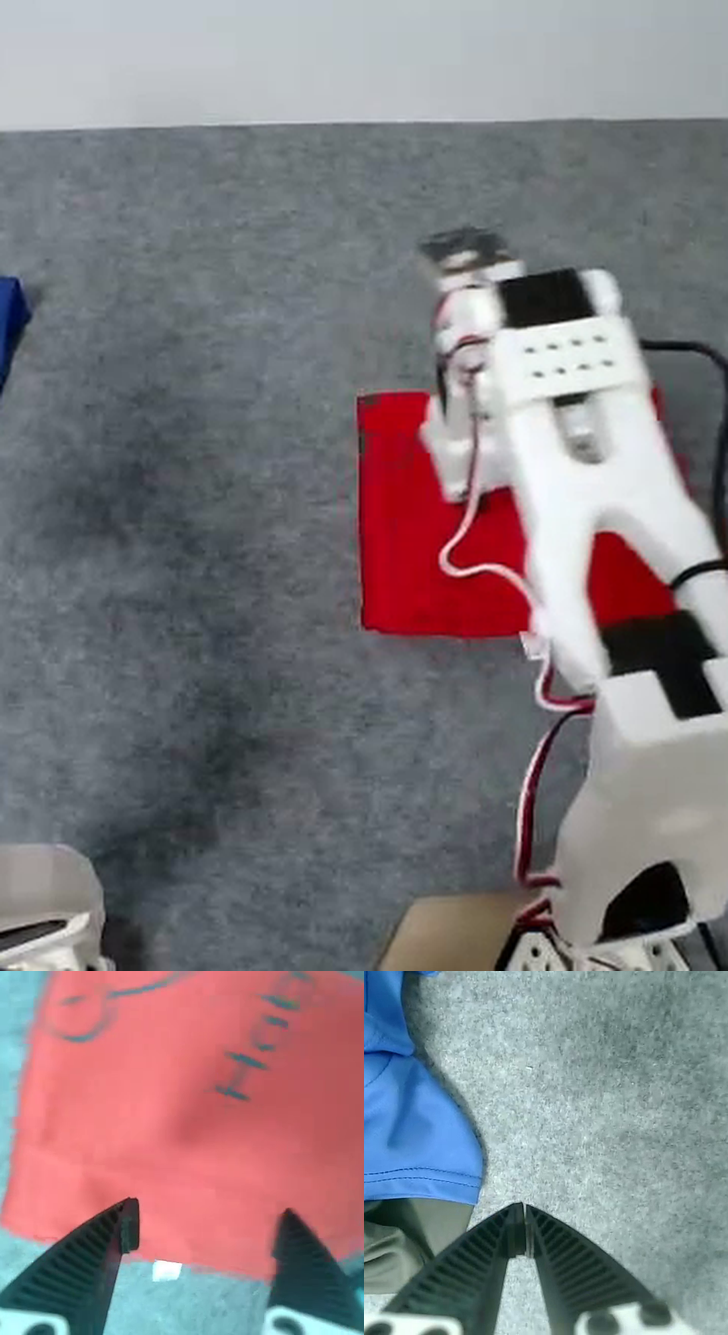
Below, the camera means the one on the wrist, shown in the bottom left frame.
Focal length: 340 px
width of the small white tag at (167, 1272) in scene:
1.6 cm
